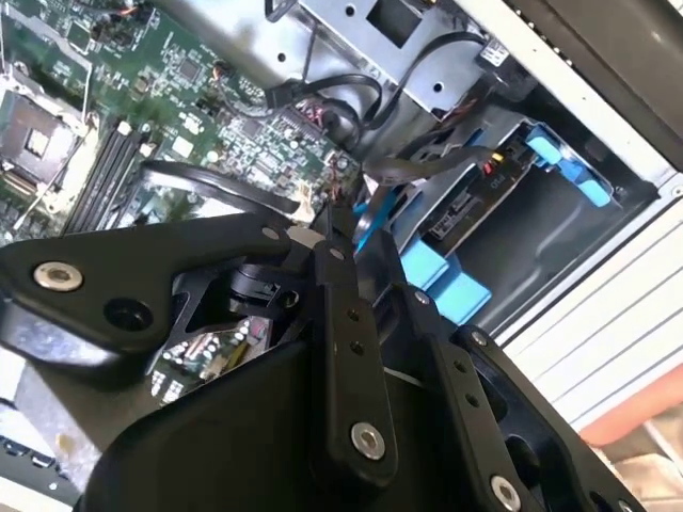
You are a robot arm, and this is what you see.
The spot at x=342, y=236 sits 0.133 m from the camera.
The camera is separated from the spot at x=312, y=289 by 0.103 m.
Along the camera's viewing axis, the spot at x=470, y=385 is 0.086 m out.
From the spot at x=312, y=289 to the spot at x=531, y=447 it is 0.061 m.
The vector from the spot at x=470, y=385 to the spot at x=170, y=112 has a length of 0.311 m.
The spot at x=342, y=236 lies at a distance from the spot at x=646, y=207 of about 0.146 m.
